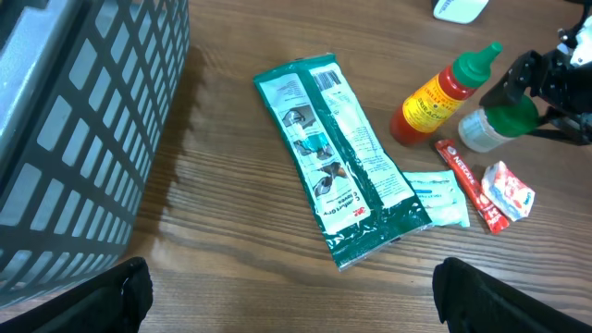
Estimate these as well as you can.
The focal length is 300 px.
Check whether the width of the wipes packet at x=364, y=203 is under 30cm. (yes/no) Yes.
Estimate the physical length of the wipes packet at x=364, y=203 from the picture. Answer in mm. Roughly 293mm.
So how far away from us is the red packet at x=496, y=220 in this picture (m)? Roughly 0.428m.
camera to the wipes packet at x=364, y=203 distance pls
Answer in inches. Roughly 14.9in.
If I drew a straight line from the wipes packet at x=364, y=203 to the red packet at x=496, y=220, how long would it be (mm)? Roughly 210mm.
